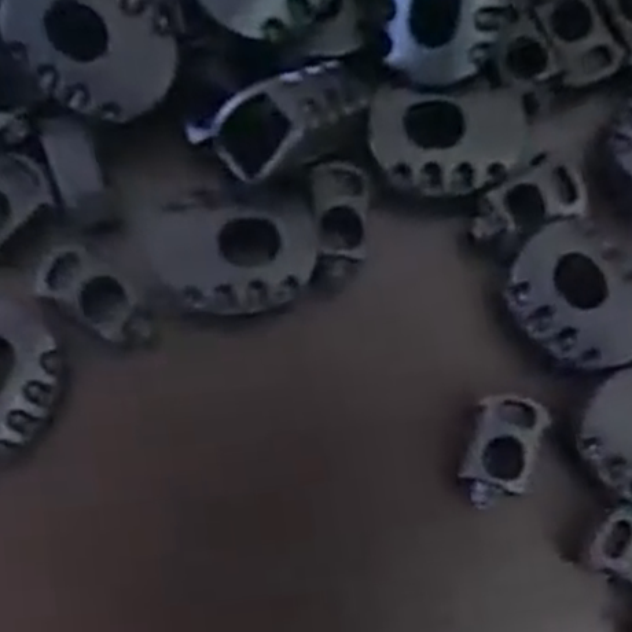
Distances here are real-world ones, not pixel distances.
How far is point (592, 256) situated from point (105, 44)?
0.228ft

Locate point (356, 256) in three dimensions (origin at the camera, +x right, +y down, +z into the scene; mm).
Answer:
(6, -8, 140)

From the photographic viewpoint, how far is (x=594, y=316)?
0.138m

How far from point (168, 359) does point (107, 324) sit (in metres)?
0.022

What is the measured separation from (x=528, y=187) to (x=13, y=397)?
0.075 meters

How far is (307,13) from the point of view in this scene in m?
0.136

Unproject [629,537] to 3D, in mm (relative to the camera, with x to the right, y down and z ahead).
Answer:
(43, 30, 137)

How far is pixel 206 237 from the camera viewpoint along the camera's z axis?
0.443 ft

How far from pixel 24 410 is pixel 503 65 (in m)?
0.081

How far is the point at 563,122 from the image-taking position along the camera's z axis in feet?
0.482

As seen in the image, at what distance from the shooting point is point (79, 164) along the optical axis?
0.136 m

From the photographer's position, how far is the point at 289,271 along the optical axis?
136mm

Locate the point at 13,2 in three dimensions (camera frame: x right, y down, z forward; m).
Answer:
(-0.037, -0.038, 0.129)

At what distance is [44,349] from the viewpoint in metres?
0.132

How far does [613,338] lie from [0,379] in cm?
8.2

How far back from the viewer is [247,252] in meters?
0.135

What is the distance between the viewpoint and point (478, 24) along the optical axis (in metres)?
0.140
